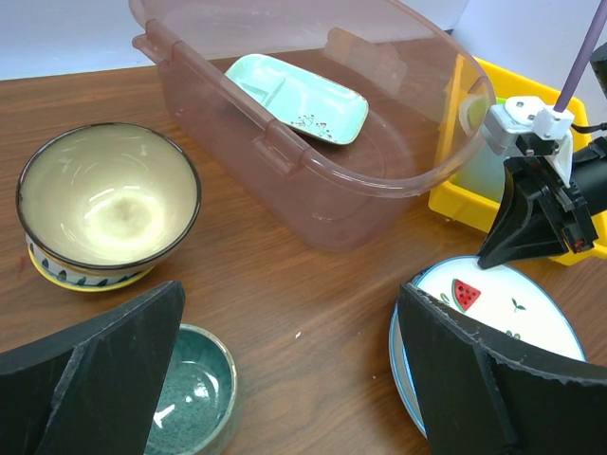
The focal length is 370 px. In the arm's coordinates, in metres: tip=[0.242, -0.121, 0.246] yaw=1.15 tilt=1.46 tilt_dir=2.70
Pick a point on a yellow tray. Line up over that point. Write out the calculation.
Yellow tray: pixel (456, 203)
Spot straight below the gripper: (251, 403)
Gap right in the picture ≈ 0.247 m
Gap up in the picture ≈ 0.244 m
Picture right, in the arm's axes = (cos(yaw), sin(yaw)) = (cos(1.15), sin(1.15)) = (0.408, 0.913)
Picture up, in the arm's axes = (-sin(yaw), cos(yaw)) = (-0.913, 0.408)
Move = gap right × picture right + gap up × picture up = 0.247 × (0.408, 0.913) + 0.244 × (-0.913, 0.408) = (-0.122, 0.325) m
New position = tip + move = (0.242, -0.121) + (-0.122, 0.325) = (0.120, 0.204) m
Length of the move = √((-0.122)² + 0.325²) = 0.347 m
Already lined up (within 0.02 m)? 0.347 ≥ 0.02, so no
